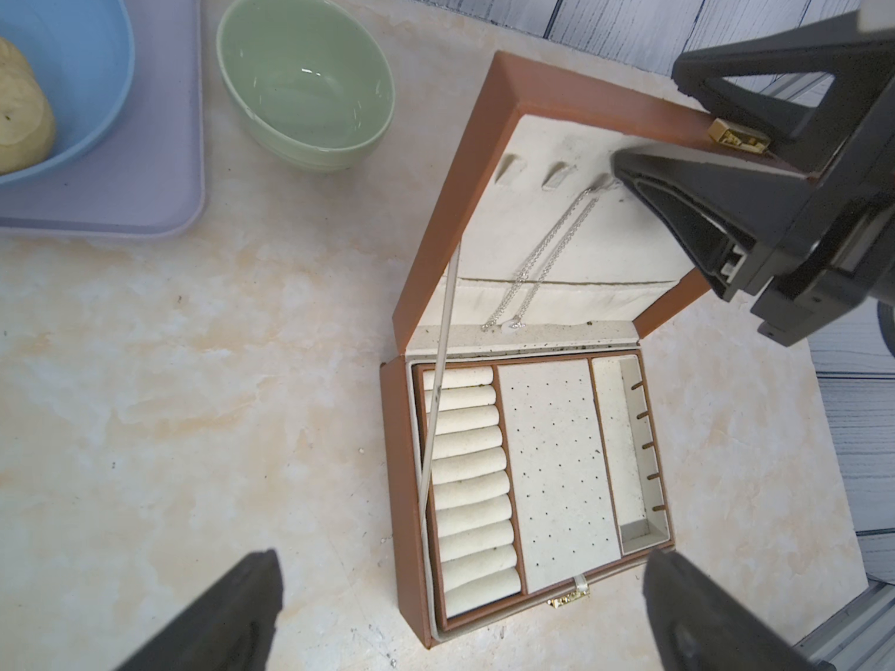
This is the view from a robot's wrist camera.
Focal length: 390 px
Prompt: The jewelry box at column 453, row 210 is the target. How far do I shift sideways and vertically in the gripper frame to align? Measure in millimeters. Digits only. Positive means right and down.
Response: [2, -56]

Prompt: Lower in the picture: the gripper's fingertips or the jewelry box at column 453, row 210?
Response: the gripper's fingertips

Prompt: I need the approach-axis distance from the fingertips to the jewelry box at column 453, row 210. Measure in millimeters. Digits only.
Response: 114

